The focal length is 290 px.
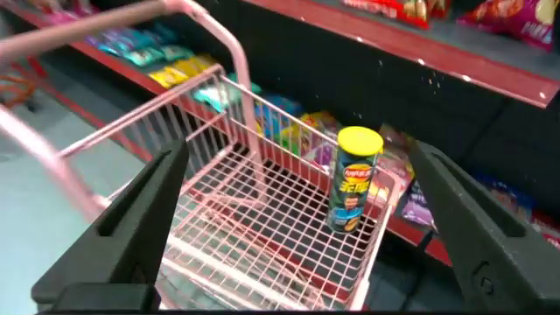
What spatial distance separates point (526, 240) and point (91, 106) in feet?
6.500

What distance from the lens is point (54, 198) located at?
127.8 cm

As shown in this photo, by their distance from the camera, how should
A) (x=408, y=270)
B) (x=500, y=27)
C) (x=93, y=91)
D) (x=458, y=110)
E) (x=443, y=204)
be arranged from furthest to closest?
(x=93, y=91)
(x=408, y=270)
(x=458, y=110)
(x=500, y=27)
(x=443, y=204)

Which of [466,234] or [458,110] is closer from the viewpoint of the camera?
[466,234]

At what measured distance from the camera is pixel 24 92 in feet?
5.604

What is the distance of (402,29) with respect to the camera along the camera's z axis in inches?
19.83

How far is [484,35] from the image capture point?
0.548m

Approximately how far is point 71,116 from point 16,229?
29.48 inches

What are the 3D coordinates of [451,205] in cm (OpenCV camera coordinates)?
(5.9, 1.5, 9.8)

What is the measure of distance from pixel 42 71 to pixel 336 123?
198.6cm

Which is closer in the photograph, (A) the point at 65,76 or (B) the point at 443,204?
(B) the point at 443,204

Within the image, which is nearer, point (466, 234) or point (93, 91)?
point (466, 234)

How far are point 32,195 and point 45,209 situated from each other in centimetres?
11.0

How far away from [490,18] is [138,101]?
66.21 inches

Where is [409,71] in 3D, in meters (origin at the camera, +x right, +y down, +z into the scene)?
(0.361, -0.253, 0.793)

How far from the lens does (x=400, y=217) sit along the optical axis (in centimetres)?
72.3

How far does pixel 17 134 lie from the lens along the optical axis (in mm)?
330

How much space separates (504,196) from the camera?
77.0 centimetres

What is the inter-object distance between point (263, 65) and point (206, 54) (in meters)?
0.271

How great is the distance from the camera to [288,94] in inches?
42.12

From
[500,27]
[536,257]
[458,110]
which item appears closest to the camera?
[536,257]

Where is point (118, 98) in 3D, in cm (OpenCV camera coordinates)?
(-96.8, -38.2, 169.9)

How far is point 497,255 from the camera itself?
7.7cm
